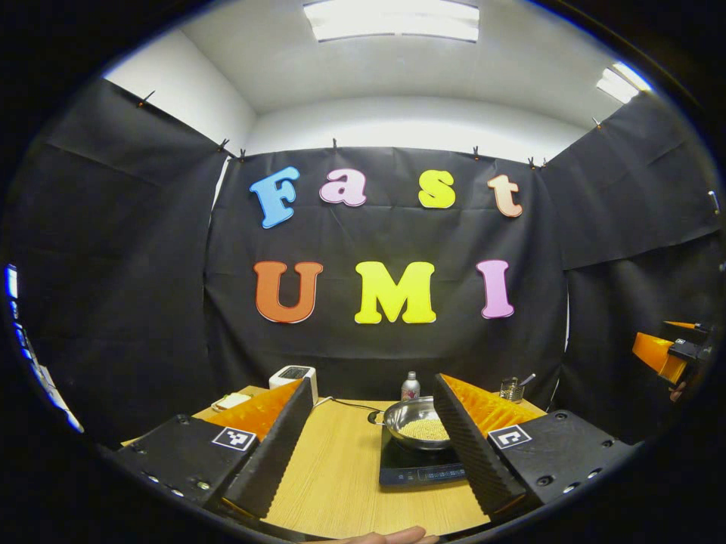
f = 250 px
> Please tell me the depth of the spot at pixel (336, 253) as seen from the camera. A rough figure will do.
Depth: 42 in.
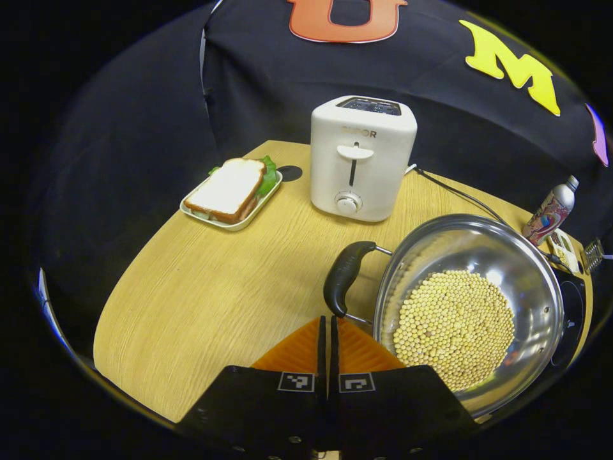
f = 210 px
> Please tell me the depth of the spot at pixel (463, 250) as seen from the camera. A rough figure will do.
Depth: 7 in.
